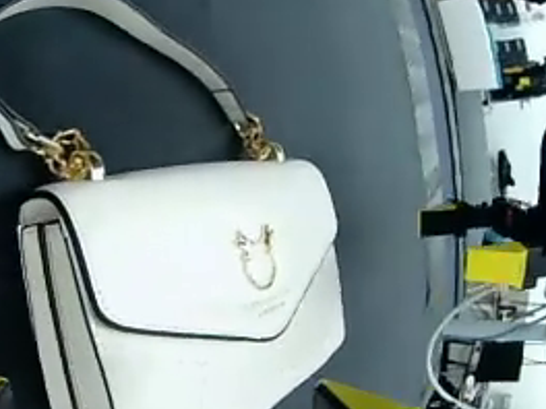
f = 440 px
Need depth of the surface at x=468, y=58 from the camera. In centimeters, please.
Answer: About 142.3 centimeters
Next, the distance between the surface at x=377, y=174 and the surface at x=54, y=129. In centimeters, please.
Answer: About 44.6 centimeters
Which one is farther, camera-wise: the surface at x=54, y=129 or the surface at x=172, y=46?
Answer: The surface at x=172, y=46
